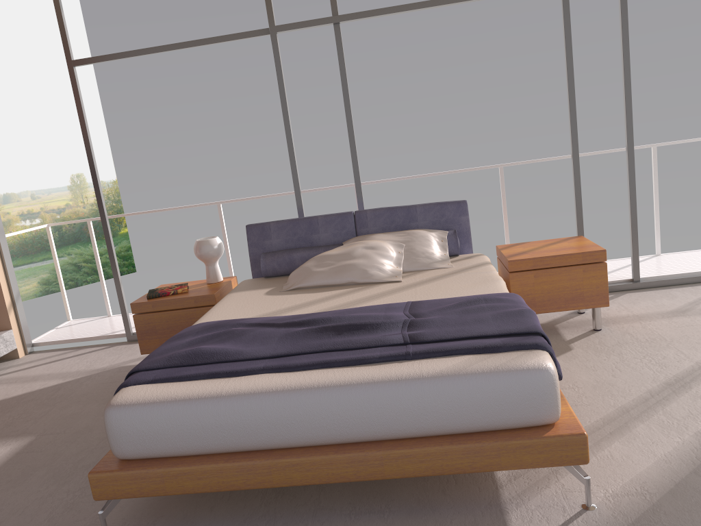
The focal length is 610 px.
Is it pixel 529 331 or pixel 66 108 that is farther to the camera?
pixel 66 108

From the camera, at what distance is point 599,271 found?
3961mm

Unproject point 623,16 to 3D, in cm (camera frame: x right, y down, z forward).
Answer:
(203, -183, 451)

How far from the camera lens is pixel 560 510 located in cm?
230

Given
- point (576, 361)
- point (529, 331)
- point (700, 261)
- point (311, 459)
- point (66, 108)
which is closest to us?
point (311, 459)

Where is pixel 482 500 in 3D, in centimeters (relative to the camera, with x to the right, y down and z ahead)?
(53, 95, 243)

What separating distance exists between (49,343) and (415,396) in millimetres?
4415

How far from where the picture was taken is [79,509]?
9.12 feet

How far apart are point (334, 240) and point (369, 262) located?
677 mm

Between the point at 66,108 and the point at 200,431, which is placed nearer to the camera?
the point at 200,431

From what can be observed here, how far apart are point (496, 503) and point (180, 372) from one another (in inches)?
56.4

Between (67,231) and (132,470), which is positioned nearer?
(132,470)

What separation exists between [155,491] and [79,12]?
23615 mm

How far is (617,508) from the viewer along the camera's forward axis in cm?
227

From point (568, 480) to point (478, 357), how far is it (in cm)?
64

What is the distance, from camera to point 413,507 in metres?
2.45

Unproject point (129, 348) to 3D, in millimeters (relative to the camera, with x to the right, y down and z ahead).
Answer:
(-1902, 734, 5230)

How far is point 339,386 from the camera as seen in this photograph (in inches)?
92.2

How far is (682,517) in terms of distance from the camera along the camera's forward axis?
7.11 feet

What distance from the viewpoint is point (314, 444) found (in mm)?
2395

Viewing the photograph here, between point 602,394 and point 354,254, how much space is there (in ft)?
5.63

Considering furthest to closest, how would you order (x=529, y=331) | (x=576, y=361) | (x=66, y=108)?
(x=66, y=108) → (x=576, y=361) → (x=529, y=331)

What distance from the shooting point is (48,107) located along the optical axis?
2129 centimetres
